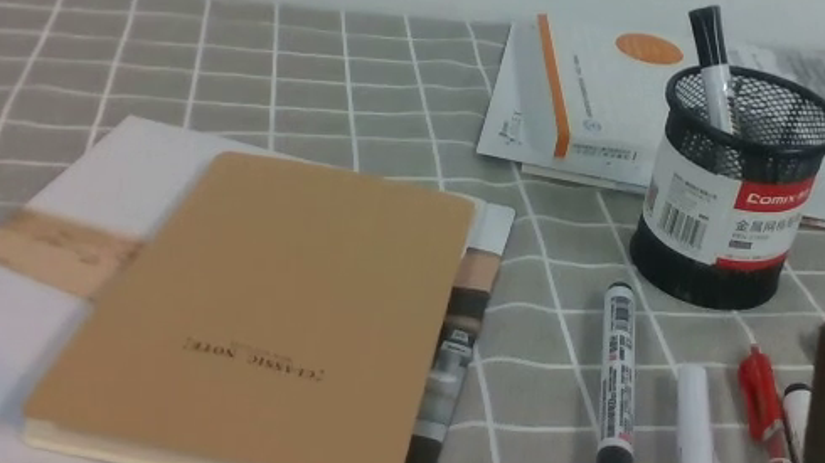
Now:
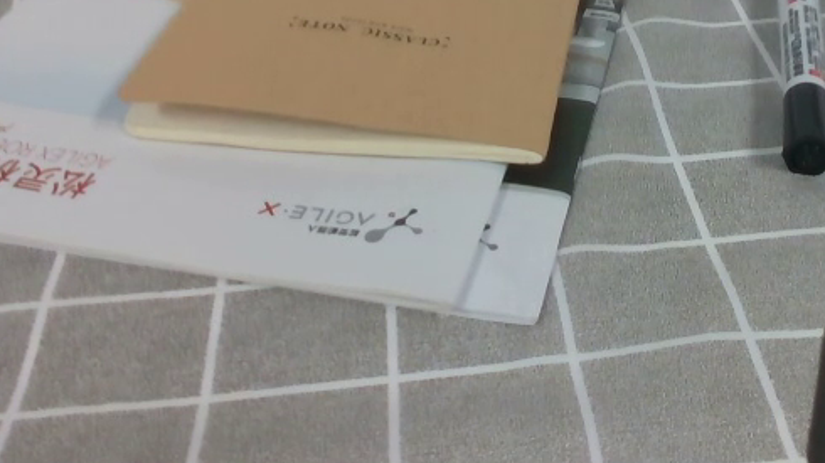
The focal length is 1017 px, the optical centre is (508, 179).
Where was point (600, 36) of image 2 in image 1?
[453, 371]
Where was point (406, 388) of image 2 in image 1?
out of view
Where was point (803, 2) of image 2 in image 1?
[621, 361]
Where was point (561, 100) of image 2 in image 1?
[413, 441]
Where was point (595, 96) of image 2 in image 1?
[442, 435]
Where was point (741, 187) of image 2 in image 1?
out of view
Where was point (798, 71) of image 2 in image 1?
[610, 432]
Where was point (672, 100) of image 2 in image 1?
[507, 443]
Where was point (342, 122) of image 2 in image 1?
[220, 455]
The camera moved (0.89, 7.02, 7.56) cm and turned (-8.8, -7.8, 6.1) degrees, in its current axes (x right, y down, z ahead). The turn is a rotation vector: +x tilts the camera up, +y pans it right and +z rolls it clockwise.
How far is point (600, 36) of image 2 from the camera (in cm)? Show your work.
Match in image 1: (453, 371)
Lens distortion: small
Corrected for the turn = (453, 371) rotated by (8.8, 7.8, -6.1) degrees = (604, 210)
Parallax in y = 210 - 36 = 174 px
Pixels from centre = 210 - 179 = 31 px
Depth = (focal length × move down - pixels from centre × move ahead) / parallax = (1017 × 7.02 - 31 × 7.56) / 174 = (7139.34 - 234.36) / 174 = 6904.98 / 174 = 39.7 cm
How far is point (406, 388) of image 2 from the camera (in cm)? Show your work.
Match in image 1: out of view, so can't triangulate
Estimated depth ≈ 27.1 cm
